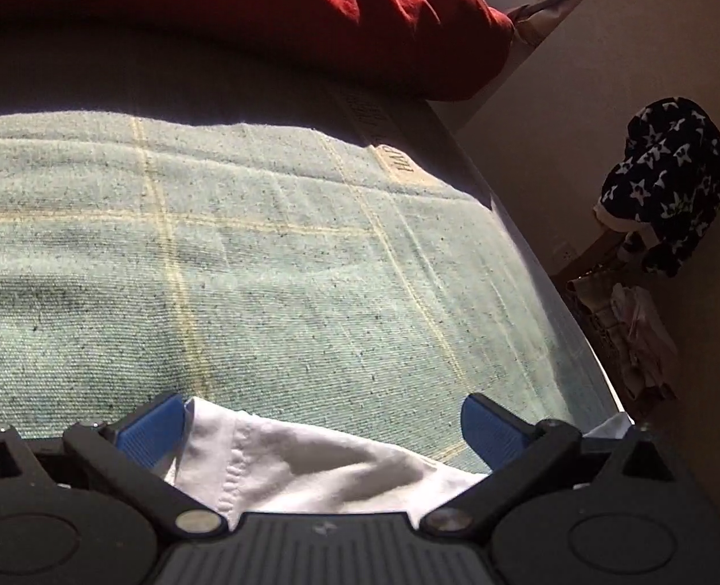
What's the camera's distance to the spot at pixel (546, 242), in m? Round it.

It's 1.36 m away.

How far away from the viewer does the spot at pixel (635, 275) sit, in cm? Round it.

Depth: 102 cm.

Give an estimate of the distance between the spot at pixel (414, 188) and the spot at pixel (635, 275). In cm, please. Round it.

Just about 98 cm.

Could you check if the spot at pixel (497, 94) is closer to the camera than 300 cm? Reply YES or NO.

YES

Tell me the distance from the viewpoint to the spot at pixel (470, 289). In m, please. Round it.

Maybe 0.33 m.

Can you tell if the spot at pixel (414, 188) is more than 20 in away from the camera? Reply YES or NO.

NO

